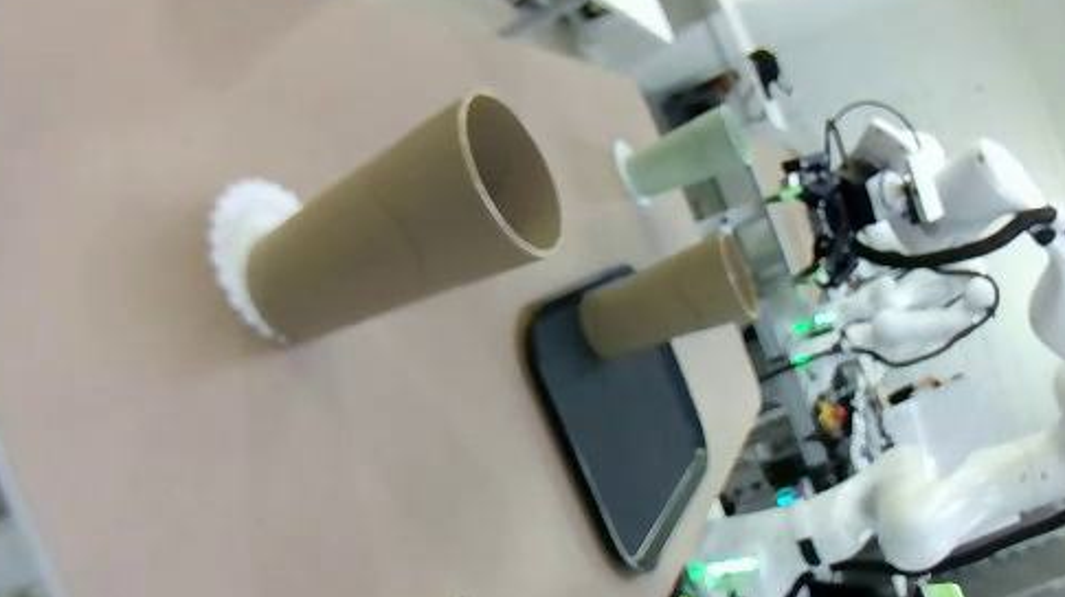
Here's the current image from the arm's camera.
What's the minimum gripper opening that fits around the brown cup at <453, 205> (inches)?
Answer: 2.8 inches
longest dimension the mint green cup at <708, 148>
Answer in inches.
Answer: 6.8 inches
With the gripper opened to 6 inches, will the mint green cup at <708, 148> fit between the fingers? Answer yes or no.
Answer: yes
